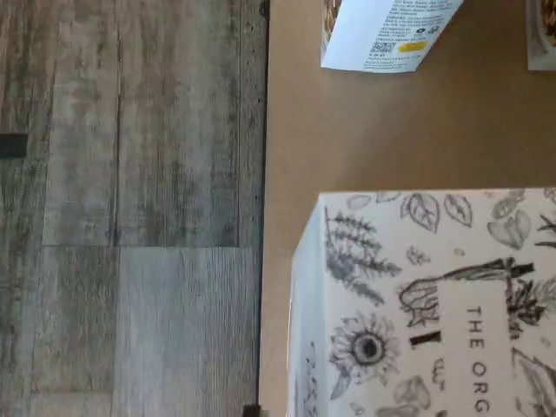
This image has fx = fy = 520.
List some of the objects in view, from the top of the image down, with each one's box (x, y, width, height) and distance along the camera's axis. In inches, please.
- white food carton: [321, 0, 142, 73]; 10.7 in
- white printed box: [288, 189, 268, 228]; 4.5 in

